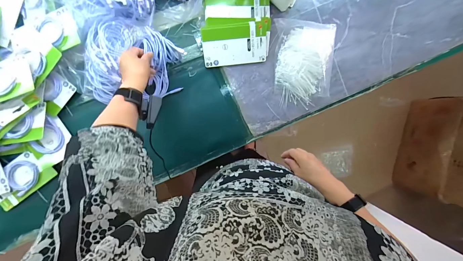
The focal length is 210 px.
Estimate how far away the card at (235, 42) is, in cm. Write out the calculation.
Opposite edges: (202, 46), (269, 39)
Real size ≈ 19.4 cm
Apparent size = sqrt((269 - 202)^2 + (46 - 39)^2) = 67 px
Depth = focal length * real size / apparent size = 210 * 19.4 / 67 = 60.8 cm
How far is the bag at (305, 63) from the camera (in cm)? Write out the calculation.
Opposite edges: (305, 21), (305, 105)
Real size ≈ 25.6 cm
Apparent size = 105 - 21 = 84 px
Depth = focal length * real size / apparent size = 210 * 25.6 / 84 = 64.0 cm
